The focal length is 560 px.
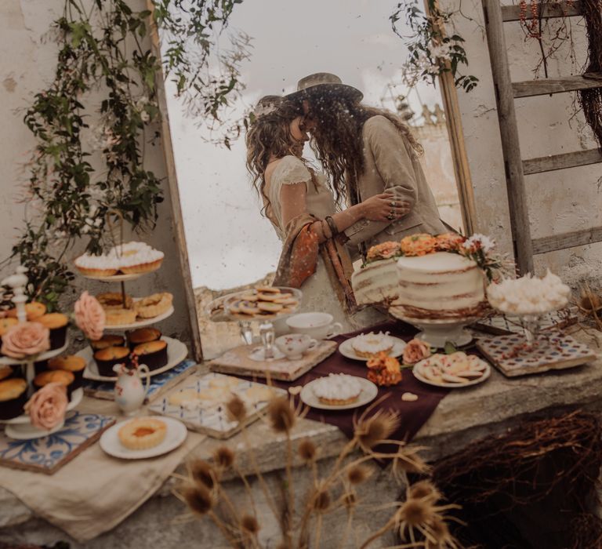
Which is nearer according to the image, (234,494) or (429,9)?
(234,494)

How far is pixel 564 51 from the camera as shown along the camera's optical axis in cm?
309

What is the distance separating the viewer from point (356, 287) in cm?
246

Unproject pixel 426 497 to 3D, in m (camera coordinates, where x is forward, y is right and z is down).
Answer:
(1.25, 0.28, 0.50)

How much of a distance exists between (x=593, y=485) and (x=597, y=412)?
0.26 meters

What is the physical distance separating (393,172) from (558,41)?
1.41 meters

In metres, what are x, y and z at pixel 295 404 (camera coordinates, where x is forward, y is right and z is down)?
(1.89, -0.02, 0.44)

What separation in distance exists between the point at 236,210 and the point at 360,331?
756 mm

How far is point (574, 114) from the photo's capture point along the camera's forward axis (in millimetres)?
3129

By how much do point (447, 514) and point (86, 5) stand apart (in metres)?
2.53

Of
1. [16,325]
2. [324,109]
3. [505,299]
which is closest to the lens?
[16,325]

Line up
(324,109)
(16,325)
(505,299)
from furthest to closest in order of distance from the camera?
(324,109)
(505,299)
(16,325)

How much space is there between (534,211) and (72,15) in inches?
97.6

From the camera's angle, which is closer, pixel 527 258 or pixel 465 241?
pixel 465 241

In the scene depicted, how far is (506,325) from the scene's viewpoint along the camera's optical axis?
231 centimetres

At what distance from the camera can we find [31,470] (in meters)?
1.60

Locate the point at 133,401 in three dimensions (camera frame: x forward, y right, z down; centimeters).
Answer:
(187, -56, 42)

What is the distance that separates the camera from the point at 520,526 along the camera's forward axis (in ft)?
8.42

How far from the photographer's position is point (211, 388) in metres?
1.97

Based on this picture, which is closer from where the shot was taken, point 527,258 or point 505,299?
point 505,299

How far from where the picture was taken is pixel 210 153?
7.67 ft

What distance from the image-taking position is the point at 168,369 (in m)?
2.10

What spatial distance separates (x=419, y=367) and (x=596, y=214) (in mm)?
1932
